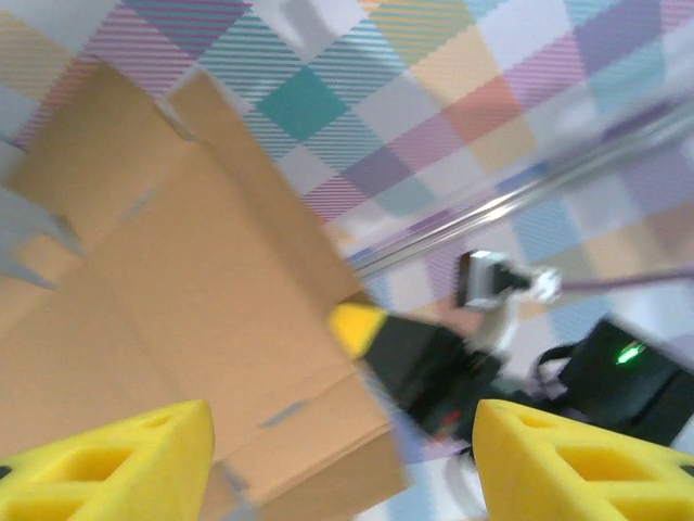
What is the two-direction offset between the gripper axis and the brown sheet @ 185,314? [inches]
left: 4.4 inches, then down: 3.7 inches

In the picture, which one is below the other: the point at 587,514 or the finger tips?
the point at 587,514

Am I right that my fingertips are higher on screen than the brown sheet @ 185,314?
no

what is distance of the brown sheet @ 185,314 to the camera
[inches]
12.0 inches

